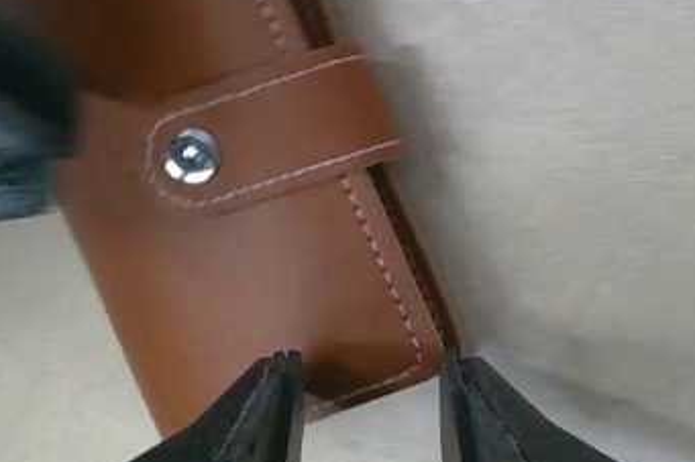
<question>Is the tan closing strap at pixel (298,127) too wide for the robot's fingers, which open to 1 centimeter? True or false?</question>
<answer>True</answer>
<question>If the tan closing strap at pixel (298,127) marks the destination, how far should the card holder at pixel (225,186) travel left/right, up/down and forward/back as the camera sees it?</question>
<answer>Right by 1.3 centimeters, then up by 1.0 centimeters, then back by 0.3 centimeters</answer>
